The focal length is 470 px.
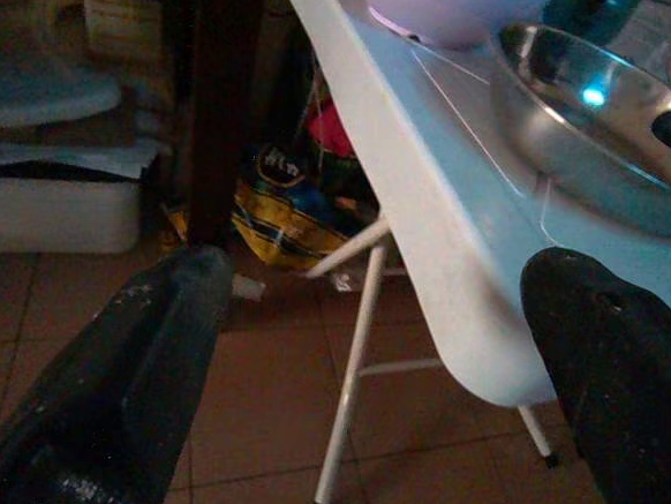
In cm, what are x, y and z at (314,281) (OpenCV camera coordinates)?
(-4.6, 6.5, 102.2)

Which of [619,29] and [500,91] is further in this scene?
[619,29]

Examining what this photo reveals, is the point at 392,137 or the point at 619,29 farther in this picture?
the point at 619,29

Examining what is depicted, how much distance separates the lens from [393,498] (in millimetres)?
782

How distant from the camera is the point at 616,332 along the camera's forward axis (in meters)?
0.069

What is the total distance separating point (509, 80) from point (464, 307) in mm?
106

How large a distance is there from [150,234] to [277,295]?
29.4 centimetres

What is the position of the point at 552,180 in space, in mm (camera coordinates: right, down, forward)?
(96, -32, 204)

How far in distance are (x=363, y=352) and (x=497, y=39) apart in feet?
1.949

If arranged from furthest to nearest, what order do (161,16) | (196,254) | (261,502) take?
(161,16), (261,502), (196,254)

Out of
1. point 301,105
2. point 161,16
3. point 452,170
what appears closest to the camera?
point 452,170

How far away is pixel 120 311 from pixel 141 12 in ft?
3.104

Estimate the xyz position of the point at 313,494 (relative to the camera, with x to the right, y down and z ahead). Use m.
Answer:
(-0.036, 0.390, 0.758)

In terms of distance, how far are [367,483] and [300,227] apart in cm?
45.4

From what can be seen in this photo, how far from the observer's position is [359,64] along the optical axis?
0.263 m

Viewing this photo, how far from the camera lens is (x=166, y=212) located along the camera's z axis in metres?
0.947

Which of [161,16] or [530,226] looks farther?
[161,16]

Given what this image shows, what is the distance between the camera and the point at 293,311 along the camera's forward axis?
3.146 feet

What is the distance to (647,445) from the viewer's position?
0.200 ft

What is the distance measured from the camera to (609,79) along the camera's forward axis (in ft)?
0.841

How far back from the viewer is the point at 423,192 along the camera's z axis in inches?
7.92

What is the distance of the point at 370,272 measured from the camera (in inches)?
28.15

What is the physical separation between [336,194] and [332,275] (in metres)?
0.167
